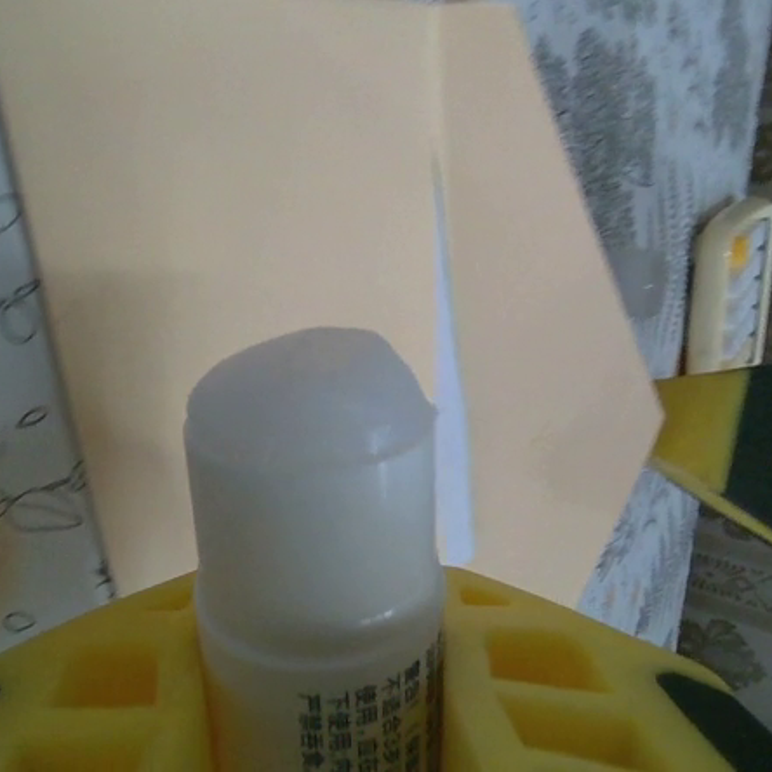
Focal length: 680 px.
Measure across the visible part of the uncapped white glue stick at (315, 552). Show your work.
Actual size ≈ 2.2 cm
Opposite edges: (199, 560), (435, 545)
Apparent size = √((435 - 199)² + (560 - 545)²) = 236 px
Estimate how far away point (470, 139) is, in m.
0.17
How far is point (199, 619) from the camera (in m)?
0.07
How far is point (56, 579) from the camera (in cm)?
10.0
